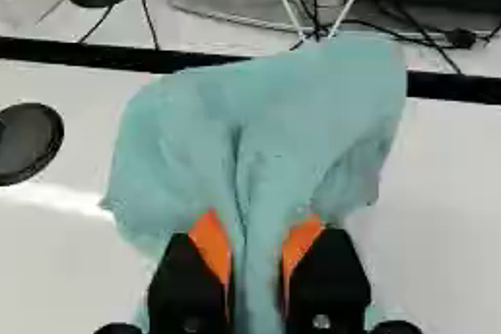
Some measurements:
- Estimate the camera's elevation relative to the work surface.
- The camera is 0.339 meters above the work surface.
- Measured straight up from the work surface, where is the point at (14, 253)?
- Measured up from the work surface, the point at (14, 253) is at 0.000 meters.
